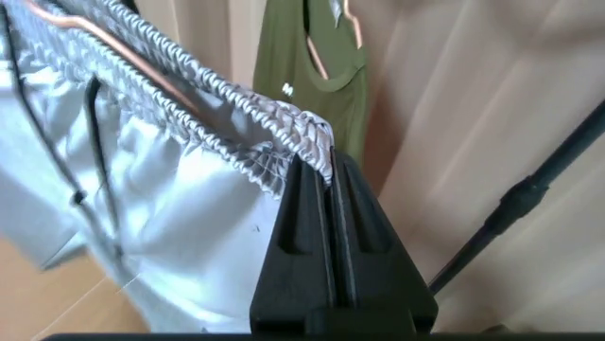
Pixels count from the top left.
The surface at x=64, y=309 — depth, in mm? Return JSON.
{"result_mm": 915}
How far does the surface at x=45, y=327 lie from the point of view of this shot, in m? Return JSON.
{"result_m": 0.881}
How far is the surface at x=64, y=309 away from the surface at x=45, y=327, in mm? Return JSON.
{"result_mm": 57}
